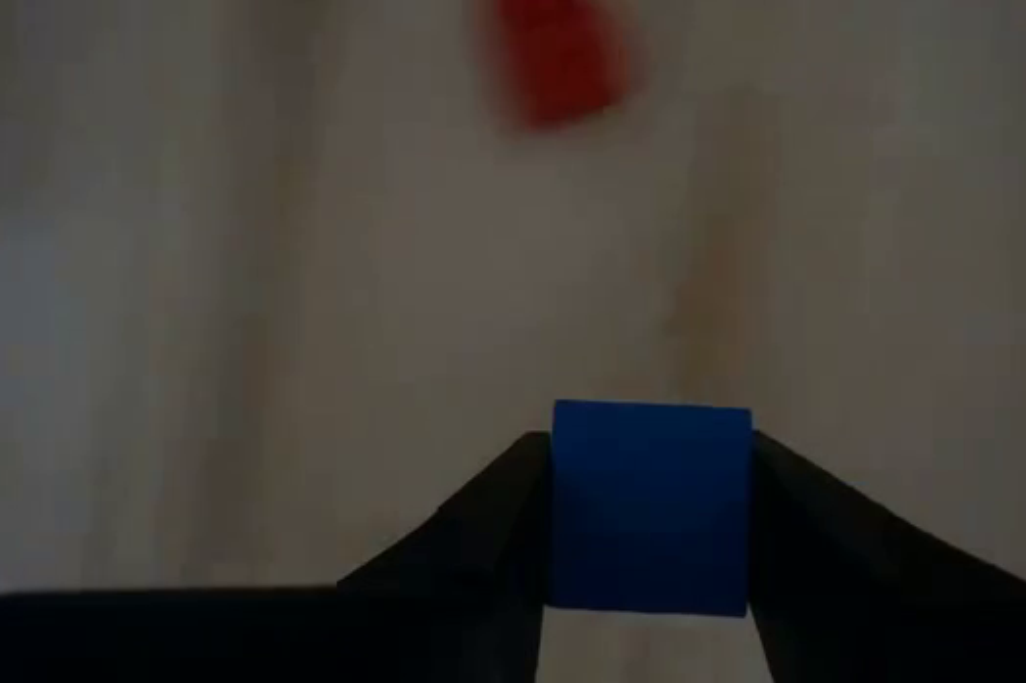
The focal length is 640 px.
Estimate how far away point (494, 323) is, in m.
0.183
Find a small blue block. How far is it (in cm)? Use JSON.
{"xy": [651, 503], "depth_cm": 9.2}
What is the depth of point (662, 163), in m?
0.178
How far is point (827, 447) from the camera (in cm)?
17.8
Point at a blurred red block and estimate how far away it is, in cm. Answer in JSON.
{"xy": [557, 55], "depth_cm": 15.8}
